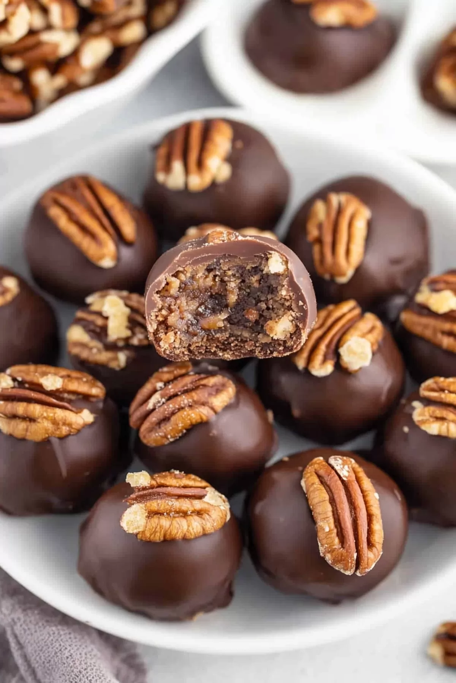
**Question:** Give an estimate of the overall length of the pecan half on chocolate at pixel (344, 514). Answer in inches. Roughly is fine.
**Answer:** 1 in.

**Question:** please estimate depth for the pecan half on chocolate at pixel (344, 514)
Answer in inches. Roughly is fine.
**Answer:** 10 in.

**Question:** Would the pecan half on chocolate at pixel (344, 514) go between two walls 1 in apart?
**Answer:** Yes.

